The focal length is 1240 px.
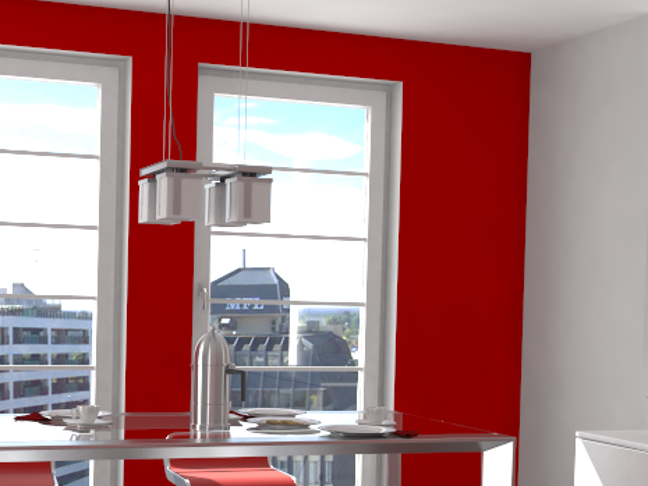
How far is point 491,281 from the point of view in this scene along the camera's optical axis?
605 cm

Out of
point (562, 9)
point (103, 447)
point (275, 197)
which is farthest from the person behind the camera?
point (275, 197)

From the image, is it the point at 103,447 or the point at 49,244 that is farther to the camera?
the point at 49,244

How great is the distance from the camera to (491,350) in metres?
6.04

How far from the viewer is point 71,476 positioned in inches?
211

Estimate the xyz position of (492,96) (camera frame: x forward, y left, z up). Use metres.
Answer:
(6.08, -0.81, 0.70)

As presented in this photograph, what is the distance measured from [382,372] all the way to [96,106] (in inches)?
72.4

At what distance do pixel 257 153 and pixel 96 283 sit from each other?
3.16ft

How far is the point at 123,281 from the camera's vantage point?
214 inches

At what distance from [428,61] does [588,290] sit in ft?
4.33

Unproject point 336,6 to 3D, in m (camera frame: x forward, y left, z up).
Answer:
(5.28, -0.05, 0.99)

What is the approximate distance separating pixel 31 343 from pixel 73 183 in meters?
0.72

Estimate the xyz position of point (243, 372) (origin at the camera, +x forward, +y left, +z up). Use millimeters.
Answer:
(3436, 226, -363)

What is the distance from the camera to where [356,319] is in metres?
5.90

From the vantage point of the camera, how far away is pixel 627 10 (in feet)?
17.3

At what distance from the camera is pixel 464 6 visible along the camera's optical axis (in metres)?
5.25

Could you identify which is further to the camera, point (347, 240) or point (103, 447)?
point (347, 240)

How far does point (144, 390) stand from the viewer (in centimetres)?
537

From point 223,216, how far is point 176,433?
675 millimetres

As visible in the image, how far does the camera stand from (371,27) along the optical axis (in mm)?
5668

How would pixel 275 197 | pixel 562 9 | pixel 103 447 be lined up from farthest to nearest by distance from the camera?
pixel 275 197 > pixel 562 9 > pixel 103 447

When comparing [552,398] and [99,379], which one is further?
[552,398]

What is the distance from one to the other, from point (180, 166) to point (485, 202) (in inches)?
117
